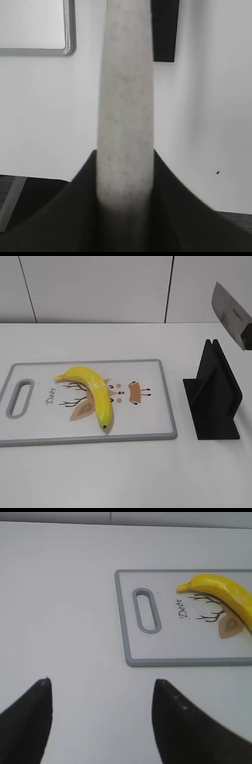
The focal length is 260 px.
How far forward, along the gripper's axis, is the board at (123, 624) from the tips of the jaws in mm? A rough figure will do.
approx. 316 millimetres

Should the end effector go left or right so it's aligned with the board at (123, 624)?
right

